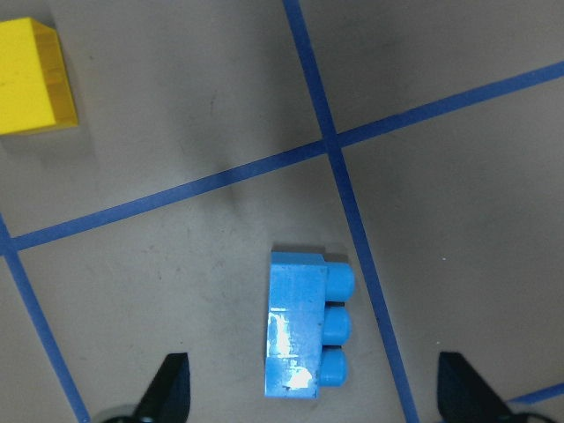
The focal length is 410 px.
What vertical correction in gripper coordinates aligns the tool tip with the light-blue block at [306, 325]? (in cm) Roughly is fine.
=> 3 down
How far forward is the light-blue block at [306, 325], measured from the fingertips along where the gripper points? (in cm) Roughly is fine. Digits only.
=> 11
